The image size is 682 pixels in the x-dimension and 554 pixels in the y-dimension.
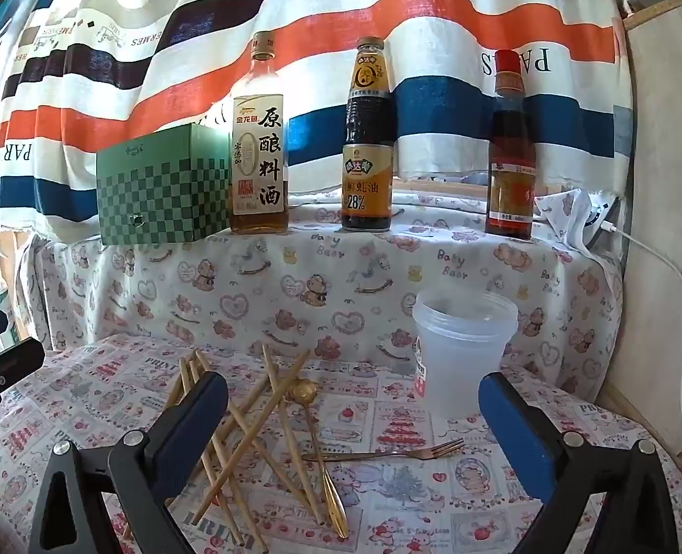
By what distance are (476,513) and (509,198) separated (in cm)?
32.8

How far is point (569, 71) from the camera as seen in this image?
223 mm

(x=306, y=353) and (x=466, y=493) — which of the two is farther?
(x=306, y=353)

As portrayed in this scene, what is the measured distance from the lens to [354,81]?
0.299 meters

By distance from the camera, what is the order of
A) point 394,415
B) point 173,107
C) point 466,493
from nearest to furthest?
point 466,493 → point 394,415 → point 173,107

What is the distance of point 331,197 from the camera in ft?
1.338

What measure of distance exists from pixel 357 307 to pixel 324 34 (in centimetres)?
35.1

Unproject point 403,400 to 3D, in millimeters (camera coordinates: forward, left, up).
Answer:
(276, -62, -122)

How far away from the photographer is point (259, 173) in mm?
316

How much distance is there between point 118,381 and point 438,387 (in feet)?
1.155

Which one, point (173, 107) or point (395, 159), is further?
point (173, 107)

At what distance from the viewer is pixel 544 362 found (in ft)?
0.999

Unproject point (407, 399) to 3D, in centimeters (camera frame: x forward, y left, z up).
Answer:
(27.8, -6.6, -12.2)

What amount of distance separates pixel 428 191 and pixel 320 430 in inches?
14.09

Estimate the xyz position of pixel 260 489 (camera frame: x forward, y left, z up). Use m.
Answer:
(0.169, 0.059, -0.149)

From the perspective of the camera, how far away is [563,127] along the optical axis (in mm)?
256

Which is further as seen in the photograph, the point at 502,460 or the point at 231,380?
the point at 231,380

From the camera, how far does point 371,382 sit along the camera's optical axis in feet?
1.019

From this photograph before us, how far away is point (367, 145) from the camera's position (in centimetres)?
31.2

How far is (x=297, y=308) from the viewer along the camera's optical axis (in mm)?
337

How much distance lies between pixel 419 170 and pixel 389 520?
0.307m

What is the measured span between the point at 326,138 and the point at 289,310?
8.59 inches

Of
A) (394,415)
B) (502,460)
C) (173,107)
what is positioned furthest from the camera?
(173,107)
